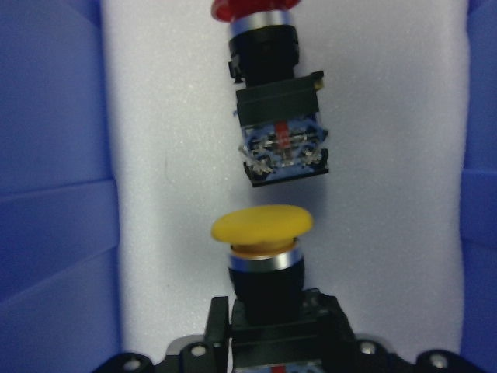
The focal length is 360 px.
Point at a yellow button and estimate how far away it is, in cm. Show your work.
Position in the image: (268, 224)
Edge pixels: (213, 226), (311, 226)
Span in the image = 311 − 213 = 98 px
Real span ≈ 3.9 cm
Distance from the camera = focal length × real span ÷ span in the image = 360 × 3.9 ÷ 98 = 14.3 cm
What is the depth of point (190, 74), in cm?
17.2
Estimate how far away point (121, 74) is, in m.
0.172
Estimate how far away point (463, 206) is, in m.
0.171
